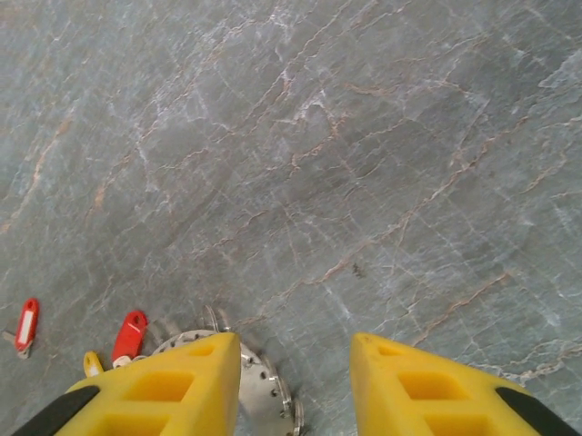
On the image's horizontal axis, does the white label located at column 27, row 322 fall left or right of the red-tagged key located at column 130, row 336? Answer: left
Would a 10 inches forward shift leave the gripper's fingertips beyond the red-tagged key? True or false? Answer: true
